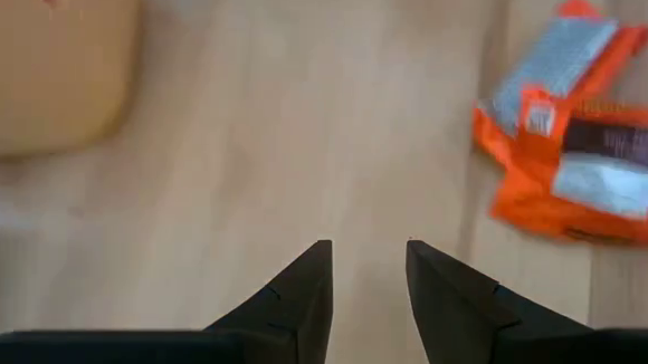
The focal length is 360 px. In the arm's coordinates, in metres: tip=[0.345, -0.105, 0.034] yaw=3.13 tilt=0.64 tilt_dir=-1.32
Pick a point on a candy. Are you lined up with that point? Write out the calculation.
Candy: pixel (587, 160)
Going straight down, the gripper lands at: (383, 270)
Gap right in the picture ≈ 0.072 m
Gap up in the picture ≈ 0.033 m
Picture right, in the arm's axes = (cos(yaw), sin(yaw)) = (cos(3.13), sin(3.13)) = (-1.000, 0.012)
Picture up, in the arm's axes = (-sin(yaw), cos(yaw)) = (-0.012, -1.000)
Move = gap right * picture right + gap up * picture up = 0.072 * (-1.000, 0.012) + 0.033 * (-0.012, -1.000) = (-0.072, -0.032) m
Goal = tip + move = (0.345, -0.105) + (-0.072, -0.032) = (0.273, -0.137) m
Distance to move = sqrt((-0.072)^2 + (-0.032)^2) = 0.079 m
Lined up (within 0.02 m)? 0.079 >= 0.02, so no
